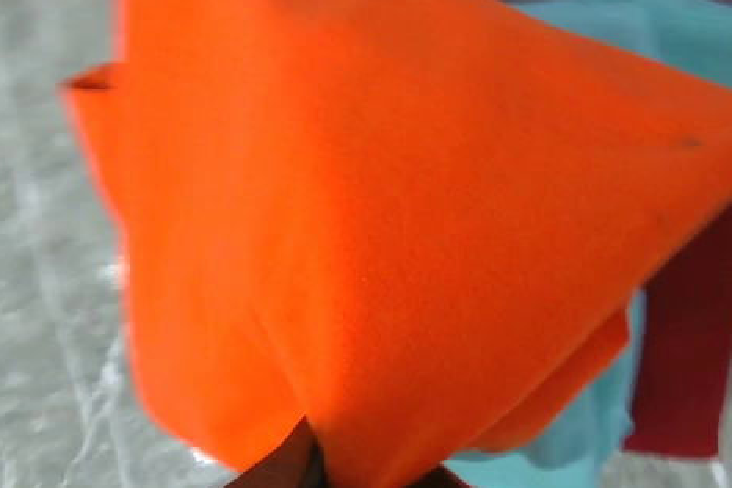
> Along the approach vector, what's the offset from the TCP to the orange cloth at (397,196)? Measure in m. No need to be exact. Number only.
0.02
> Does the hand's line of travel pass the orange cloth at a distance of 0.034m or less? Reply YES or NO.
NO
